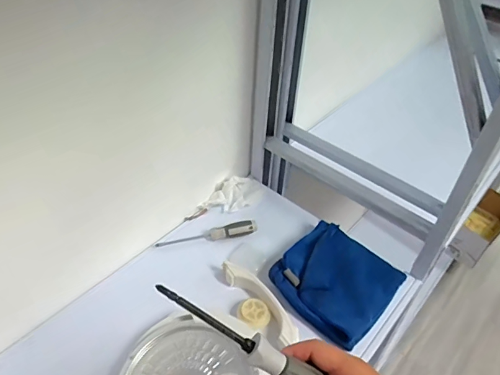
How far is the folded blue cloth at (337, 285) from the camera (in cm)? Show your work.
Endpoints: (285, 251), (379, 318)
Physical span ≈ 19.1 cm
Apparent span = √((379 − 285)² + (318 − 251)²) = 115 px
Focal length ≈ 420 px
Depth = focal length × physical span / apparent span = 420 × 19.1 / 115 = 69.8 cm
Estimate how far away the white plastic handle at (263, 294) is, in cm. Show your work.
Endpoints: (225, 261), (287, 345)
Physical span ≈ 16.6 cm
Apparent span = √((287 − 225)² + (345 − 261)²) = 104 px
Depth = focal length × physical span / apparent span = 420 × 16.6 / 104 = 67.0 cm
